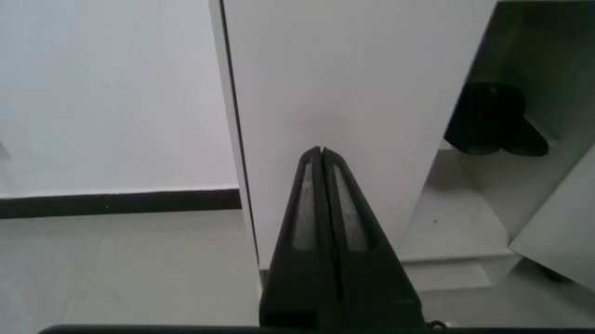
distance from camera to the black slippers at (x=493, y=121)? Round it. Answer in a sentence. The scene depth at the black slippers at (x=493, y=121) is 0.51m.
Where along the depth axis is the point at (x=561, y=108), counting from the camera? Round it. Answer in a sentence. From where the picture was taken, the point at (x=561, y=108) is about 0.49m away.
I want to know how far the point at (x=539, y=222) is from the camera. Round it. Answer in a sentence. Relative to the camera, the point at (x=539, y=222) sits at a depth of 0.53m.
Tell me if the point at (x=524, y=50) is beyond 1m from the camera. no
is the point at (x=155, y=272) nearer to camera compared to the point at (x=522, y=87) no
Please report the distance between the lens and the point at (x=559, y=70). Round it. Answer in a sentence. The point at (x=559, y=70) sits 0.49m from the camera.
